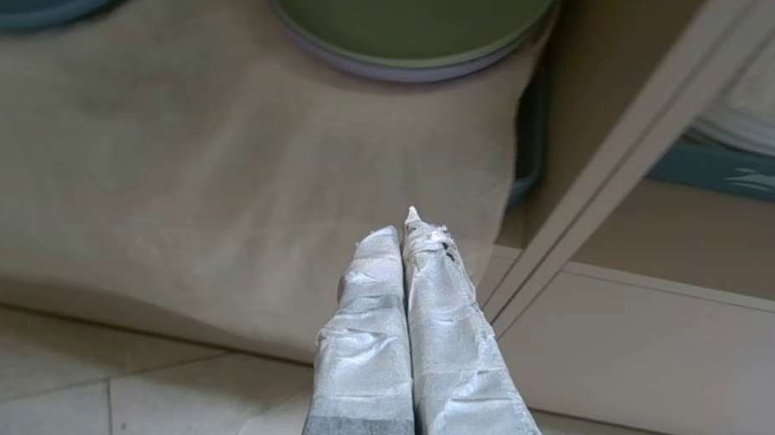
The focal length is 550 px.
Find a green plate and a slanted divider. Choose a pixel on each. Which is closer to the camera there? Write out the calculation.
Green plate: pixel (405, 5), depth ≈ 37.3 cm
Slanted divider: pixel (625, 158), depth ≈ 29.1 cm
Depths: 29.1 < 37.3
Closer to the camera: slanted divider
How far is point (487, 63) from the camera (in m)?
0.34
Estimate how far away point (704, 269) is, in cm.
40.1
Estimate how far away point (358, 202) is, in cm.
38.0
